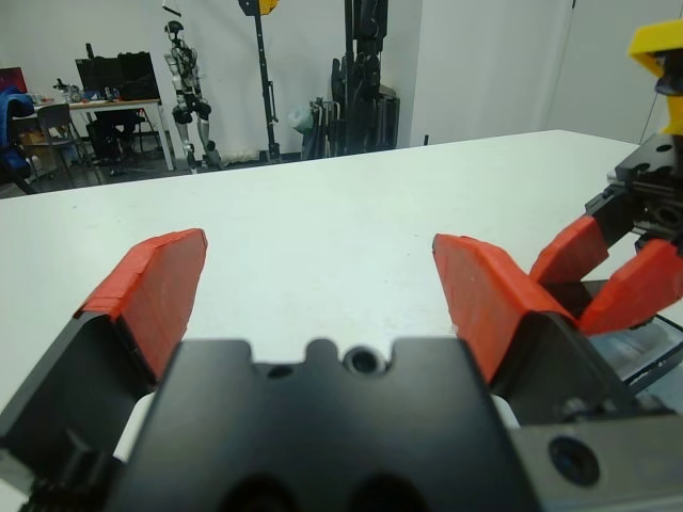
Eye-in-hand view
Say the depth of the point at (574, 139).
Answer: The point at (574, 139) lies at roughly 0.74 m from the camera.
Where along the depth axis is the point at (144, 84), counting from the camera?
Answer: Measured from the camera, the point at (144, 84) is 2.55 m away.
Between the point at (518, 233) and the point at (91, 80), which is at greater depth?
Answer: Between the point at (91, 80) and the point at (518, 233), the one that lies farther from the camera is the point at (91, 80).
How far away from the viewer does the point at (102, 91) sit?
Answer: From the viewpoint of this photo, the point at (102, 91) is 2.52 m away.
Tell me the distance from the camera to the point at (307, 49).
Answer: The point at (307, 49) is at a depth of 2.52 m.
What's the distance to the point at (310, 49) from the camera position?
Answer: The camera sees the point at (310, 49) at a depth of 2.52 m.
